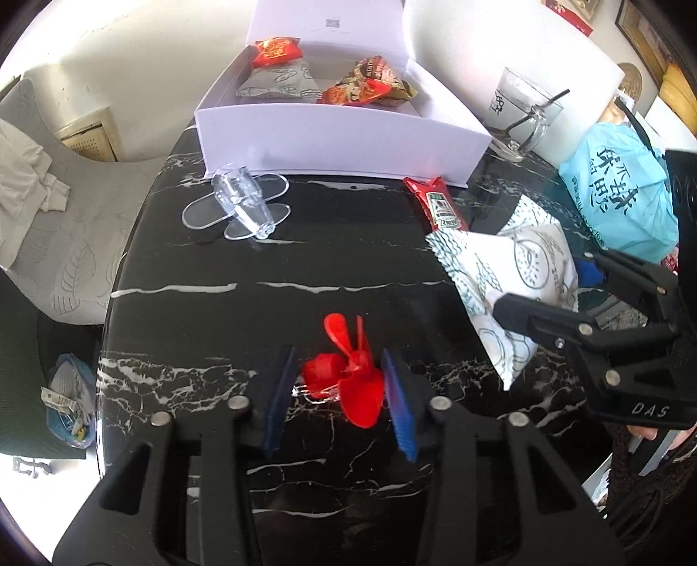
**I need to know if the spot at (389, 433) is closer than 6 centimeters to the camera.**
no

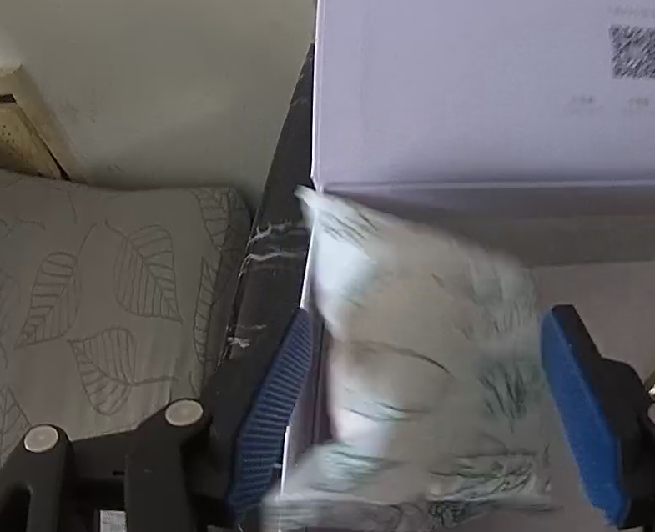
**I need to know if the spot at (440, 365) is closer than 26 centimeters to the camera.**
yes

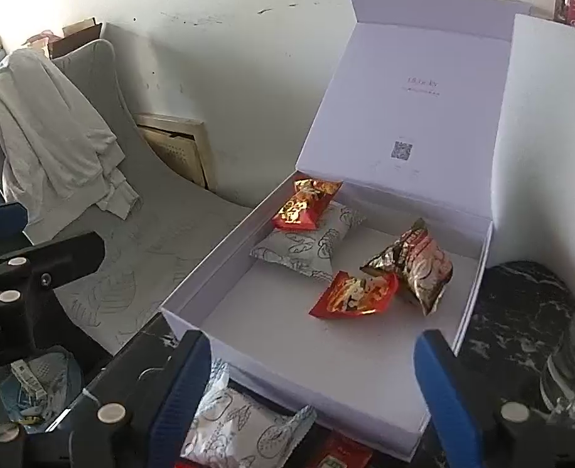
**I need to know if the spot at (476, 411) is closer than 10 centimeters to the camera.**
yes

